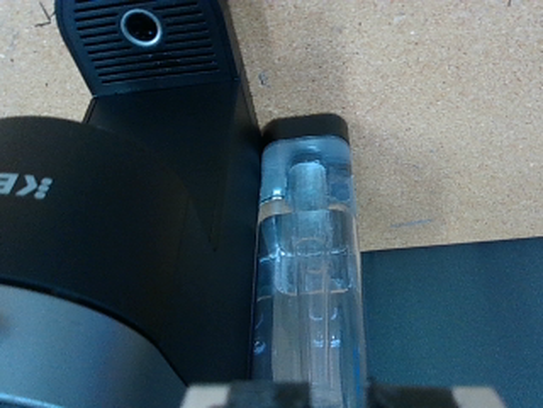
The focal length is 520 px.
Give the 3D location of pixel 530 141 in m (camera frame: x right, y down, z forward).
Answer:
(0.228, -0.056, 0.476)

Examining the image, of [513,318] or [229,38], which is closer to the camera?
[229,38]

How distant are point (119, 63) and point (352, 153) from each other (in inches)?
8.74

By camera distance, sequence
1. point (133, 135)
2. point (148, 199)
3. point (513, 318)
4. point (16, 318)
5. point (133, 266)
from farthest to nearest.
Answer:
1. point (513, 318)
2. point (133, 135)
3. point (148, 199)
4. point (133, 266)
5. point (16, 318)

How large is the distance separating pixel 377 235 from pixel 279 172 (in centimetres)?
19.5

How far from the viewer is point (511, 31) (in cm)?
39.5

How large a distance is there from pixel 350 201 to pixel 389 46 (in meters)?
0.124

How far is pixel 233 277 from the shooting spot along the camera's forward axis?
31.5 centimetres

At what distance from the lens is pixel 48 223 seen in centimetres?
18.3

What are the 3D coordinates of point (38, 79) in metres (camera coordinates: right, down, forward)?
(-0.202, -0.103, 0.437)

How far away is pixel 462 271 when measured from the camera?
1.879ft

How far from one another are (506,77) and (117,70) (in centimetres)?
30.8

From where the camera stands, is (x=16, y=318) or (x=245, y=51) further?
(x=245, y=51)

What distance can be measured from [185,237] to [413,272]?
398 mm

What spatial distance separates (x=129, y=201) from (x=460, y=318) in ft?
1.420

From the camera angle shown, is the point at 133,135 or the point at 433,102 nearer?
the point at 133,135

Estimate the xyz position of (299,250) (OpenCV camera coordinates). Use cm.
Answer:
(1.5, 3.7, 39.9)

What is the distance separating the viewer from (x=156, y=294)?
202 millimetres

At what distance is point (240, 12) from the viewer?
38.8 centimetres

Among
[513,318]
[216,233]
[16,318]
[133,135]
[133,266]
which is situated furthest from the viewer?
[513,318]

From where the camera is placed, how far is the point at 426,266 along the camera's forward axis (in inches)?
22.94

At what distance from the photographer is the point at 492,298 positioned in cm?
55.0

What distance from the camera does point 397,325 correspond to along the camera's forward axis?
1.797ft
